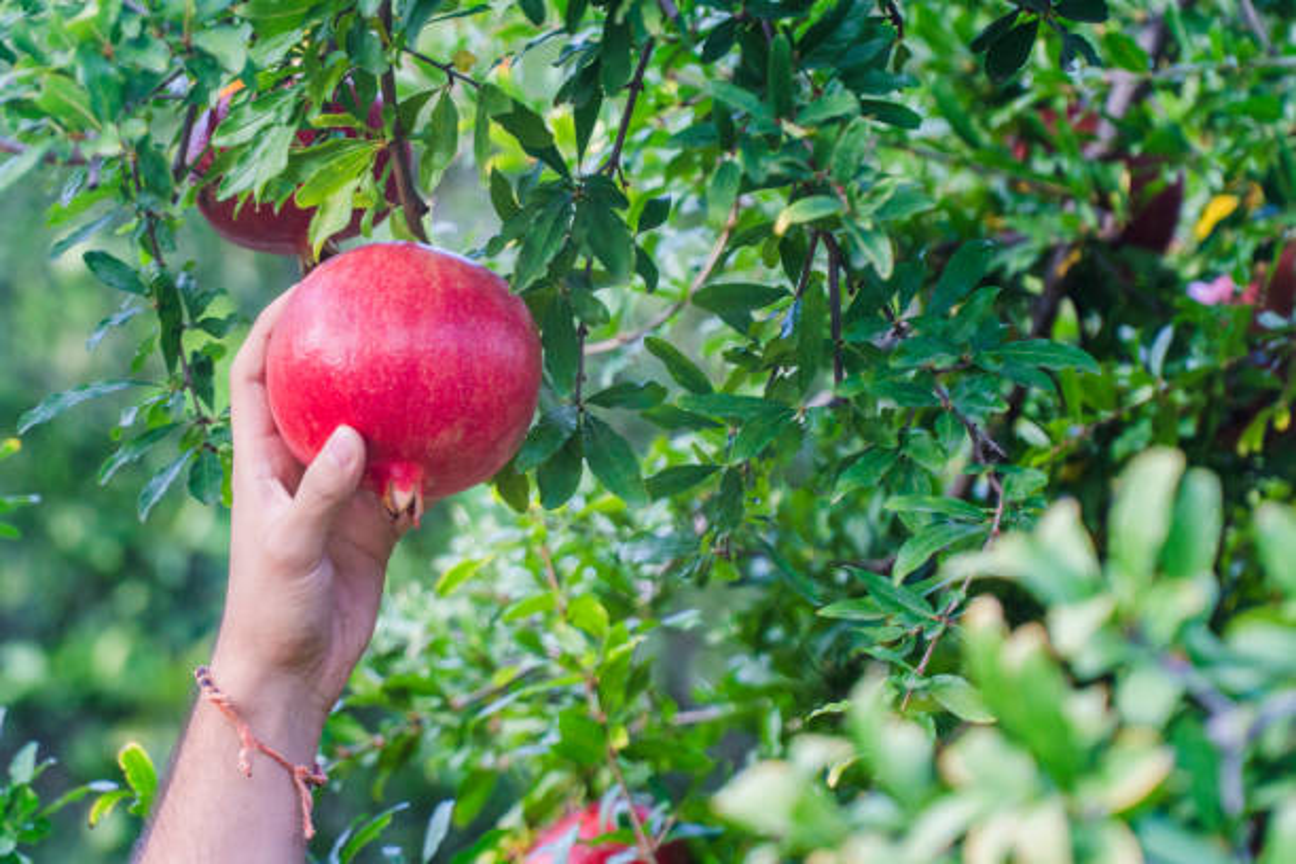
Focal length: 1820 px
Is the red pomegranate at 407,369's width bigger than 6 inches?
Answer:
No.
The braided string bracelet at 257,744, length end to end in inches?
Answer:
Maybe 3.2 inches.
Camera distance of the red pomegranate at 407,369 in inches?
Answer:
About 23.5 inches.
